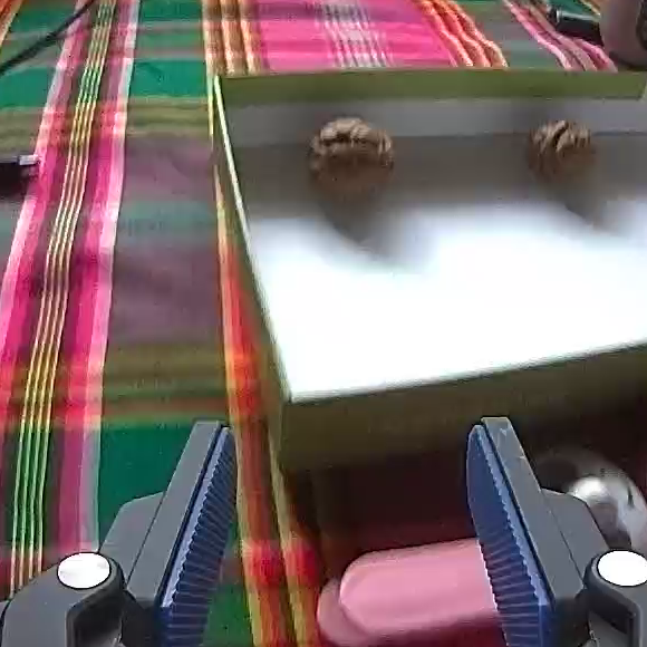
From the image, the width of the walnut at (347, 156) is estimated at 3.0 cm.
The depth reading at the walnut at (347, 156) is 24.1 cm.
